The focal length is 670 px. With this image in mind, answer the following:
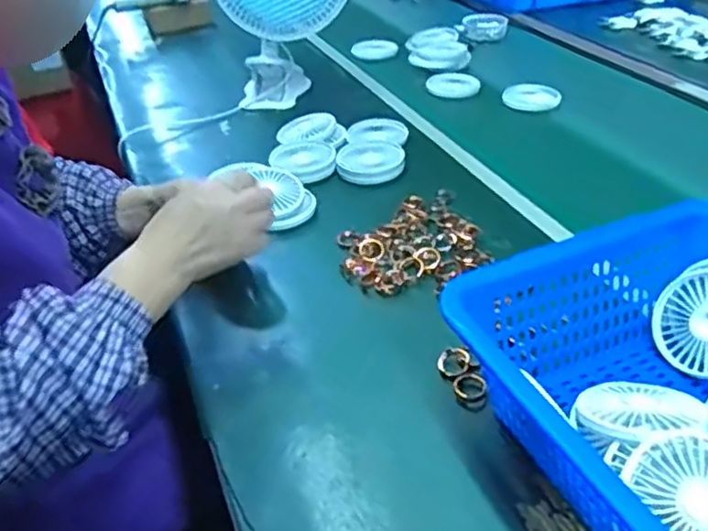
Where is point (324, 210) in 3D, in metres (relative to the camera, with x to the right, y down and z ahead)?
(-0.036, -0.069, 0.836)

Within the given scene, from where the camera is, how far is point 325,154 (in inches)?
36.43

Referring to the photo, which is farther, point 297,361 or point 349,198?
point 349,198

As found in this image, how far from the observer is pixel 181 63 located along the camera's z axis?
1398 millimetres

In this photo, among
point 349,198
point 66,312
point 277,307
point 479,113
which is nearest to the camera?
point 66,312

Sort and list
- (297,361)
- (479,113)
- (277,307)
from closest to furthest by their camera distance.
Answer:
1. (297,361)
2. (277,307)
3. (479,113)

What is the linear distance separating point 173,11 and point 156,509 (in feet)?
3.588

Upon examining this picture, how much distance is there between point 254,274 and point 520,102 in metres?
0.542

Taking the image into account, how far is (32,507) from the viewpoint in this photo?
0.662m

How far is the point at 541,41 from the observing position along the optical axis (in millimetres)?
1231

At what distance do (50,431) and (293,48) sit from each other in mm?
811

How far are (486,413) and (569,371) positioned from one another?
8.1 cm

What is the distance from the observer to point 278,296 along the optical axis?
0.728m

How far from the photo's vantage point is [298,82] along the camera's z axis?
1.128m

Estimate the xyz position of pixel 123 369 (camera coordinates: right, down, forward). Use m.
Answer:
(-0.182, 0.082, 0.529)

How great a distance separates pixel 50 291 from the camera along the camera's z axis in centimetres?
51.4

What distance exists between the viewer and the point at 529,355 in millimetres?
555

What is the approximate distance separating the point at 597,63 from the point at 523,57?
0.127 meters

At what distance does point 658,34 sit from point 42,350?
47.45 inches

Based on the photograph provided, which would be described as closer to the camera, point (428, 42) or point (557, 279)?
point (557, 279)

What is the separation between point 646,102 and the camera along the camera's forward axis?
1012mm

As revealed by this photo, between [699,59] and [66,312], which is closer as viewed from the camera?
[66,312]

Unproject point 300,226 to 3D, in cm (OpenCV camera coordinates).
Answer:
(-6.4, -4.7, 80.6)
